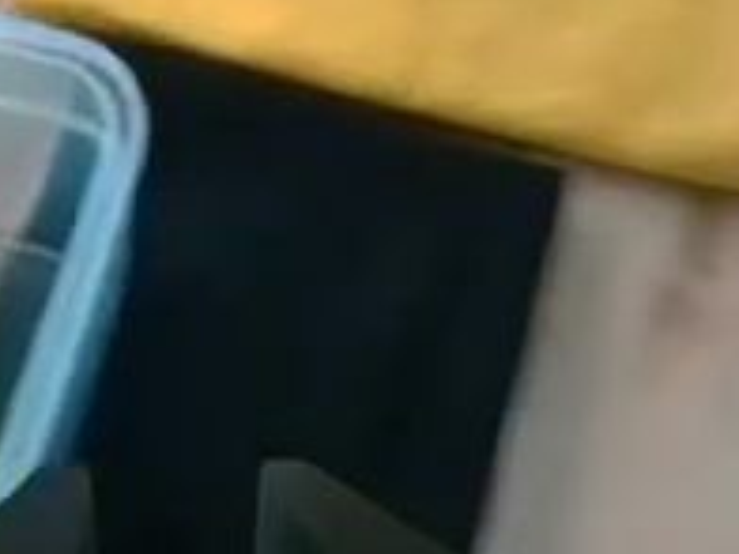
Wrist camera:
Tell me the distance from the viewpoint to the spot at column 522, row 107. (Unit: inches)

13.7 in

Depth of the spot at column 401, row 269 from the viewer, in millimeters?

331 mm

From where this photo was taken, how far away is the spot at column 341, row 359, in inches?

12.7 in

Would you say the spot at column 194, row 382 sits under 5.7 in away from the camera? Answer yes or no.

no

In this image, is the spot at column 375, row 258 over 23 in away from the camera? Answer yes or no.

no

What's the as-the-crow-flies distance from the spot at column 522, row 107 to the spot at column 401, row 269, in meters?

0.056 m

